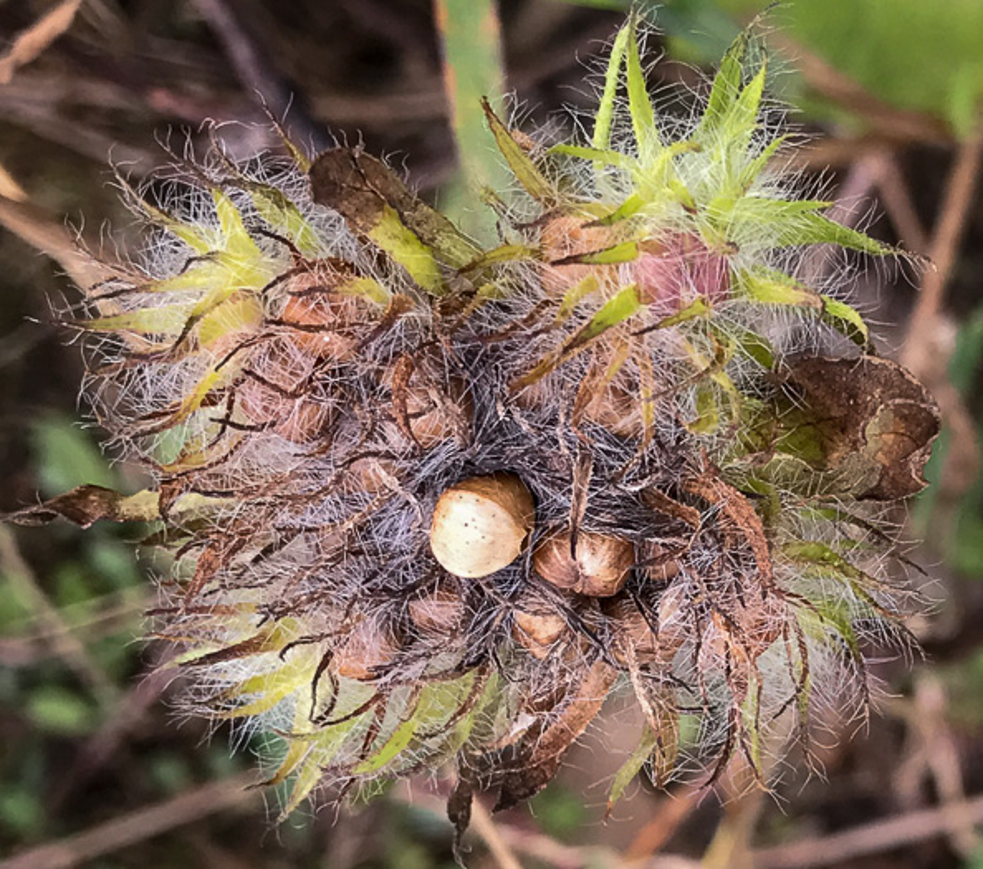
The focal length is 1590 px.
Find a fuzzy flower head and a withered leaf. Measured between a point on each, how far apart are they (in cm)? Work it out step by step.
Fuzzy flower head: at (512, 454), depth ≈ 6.6 cm
Withered leaf: at (376, 199), depth ≈ 6.2 cm
Offset in the image plane ≈ 1.1 cm
Depth offset = 6.6 - 6.2 = 0.4 cm
Straight-line distance = sqrt(offset in the image plane^2 + depth offset^2) = sqrt(1.1^2 + 0.4^2) = 1.2 cm
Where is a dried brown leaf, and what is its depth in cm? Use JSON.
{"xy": [866, 422], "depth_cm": 6.6}
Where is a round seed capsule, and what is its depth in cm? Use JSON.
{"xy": [482, 525], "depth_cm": 6.3}
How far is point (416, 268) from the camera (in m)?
0.064
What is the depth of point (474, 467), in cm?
6.7
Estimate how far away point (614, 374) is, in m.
0.064
